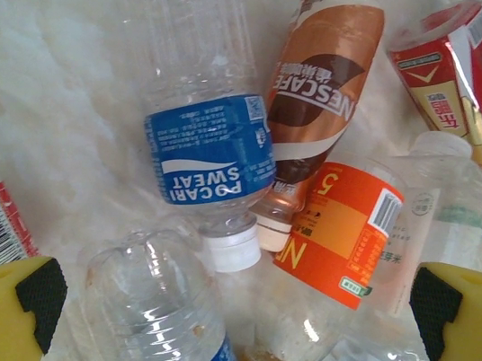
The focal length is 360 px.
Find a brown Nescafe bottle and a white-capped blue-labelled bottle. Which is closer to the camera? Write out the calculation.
Brown Nescafe bottle: at (323, 68), depth ≈ 20.3 cm
White-capped blue-labelled bottle: at (207, 127), depth ≈ 16.2 cm
Comparison: 16.2 < 20.3
Closer to the camera: white-capped blue-labelled bottle
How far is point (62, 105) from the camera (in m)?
0.186
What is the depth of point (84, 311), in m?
0.169
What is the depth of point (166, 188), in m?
0.174
